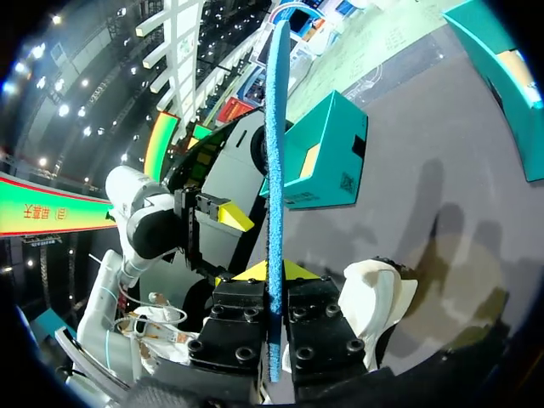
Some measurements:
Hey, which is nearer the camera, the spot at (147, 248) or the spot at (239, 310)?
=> The spot at (239, 310).
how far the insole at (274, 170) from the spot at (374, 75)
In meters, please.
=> Approx. 2.78 meters.
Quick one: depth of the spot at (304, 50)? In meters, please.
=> Approx. 4.65 meters.
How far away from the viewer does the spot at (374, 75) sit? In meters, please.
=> Approx. 1.83 meters.
